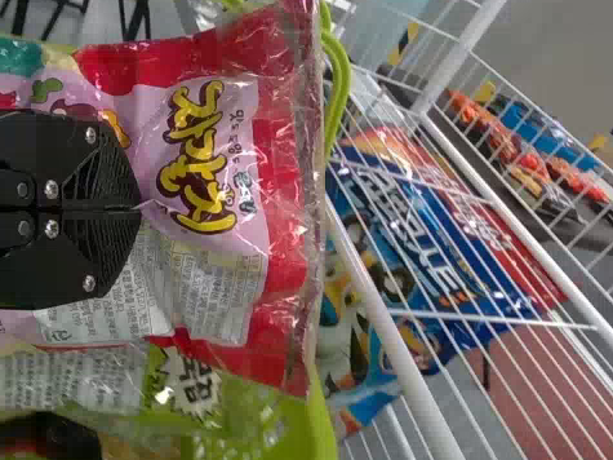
What's the z-distance of the spot at (356,211) from the camera? Don't use digits.
=> fifty-two centimetres
Calculate the distance from the spot at (356,211) to the spot at (329,288). Don't use digits.
=> eight centimetres
Estimate the distance between the camera and the spot at (329,288). Don't use digits.
=> fifty-two centimetres
please estimate depth for the spot at (440,436)
Don't use digits.
=> twenty-five centimetres
Quick one: the spot at (572,97) nearer the lens than the spot at (96,274)?
=> nope
